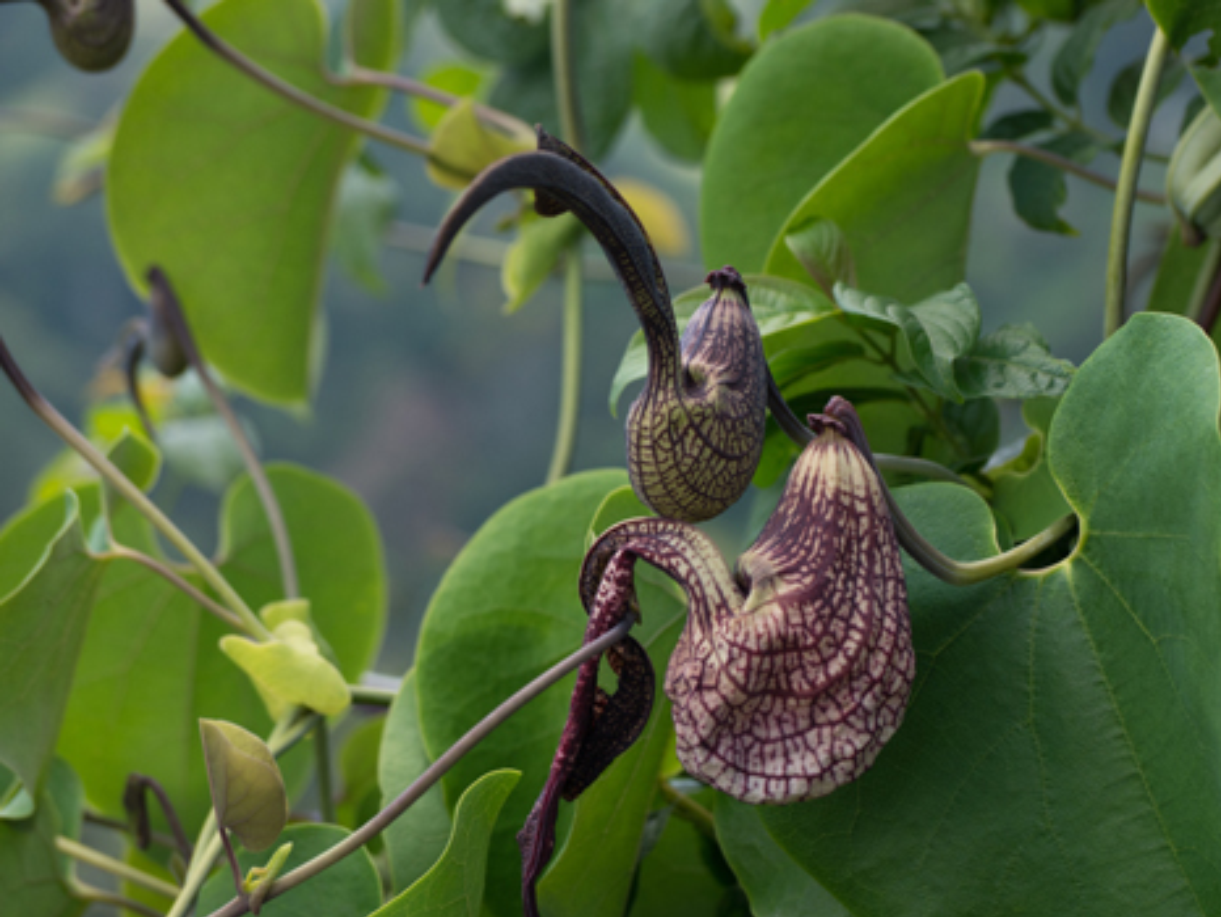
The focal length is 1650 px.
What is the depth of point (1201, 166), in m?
0.268
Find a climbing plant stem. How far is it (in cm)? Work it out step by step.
Pixel: (1130, 182)
Endpoints: (1107, 336), (1159, 27)
Span in the image = sqrt((1159 - 1107)**2 + (336 - 27)**2) = 313 px
Real span ~ 4.8 cm
Depth = focal length * real span / span in the image = 1650 * 4.8 / 313 = 25.3 cm
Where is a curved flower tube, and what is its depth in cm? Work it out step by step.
Pixel: (787, 630)
Endpoints: (761, 803), (834, 399)
Span in the image = sqrt((834 - 761)**2 + (803 - 399)**2) = 411 px
Real span ~ 4.9 cm
Depth = focal length * real span / span in the image = 1650 * 4.9 / 411 = 19.7 cm
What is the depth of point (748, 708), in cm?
19.5
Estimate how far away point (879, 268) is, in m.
0.290
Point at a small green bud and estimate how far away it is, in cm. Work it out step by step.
Pixel: (244, 784)
Endpoints: (210, 719), (268, 847)
Span in the image = sqrt((268 - 210)**2 + (847 - 719)**2) = 141 px
Real span ~ 1.9 cm
Depth = focal length * real span / span in the image = 1650 * 1.9 / 141 = 22.2 cm
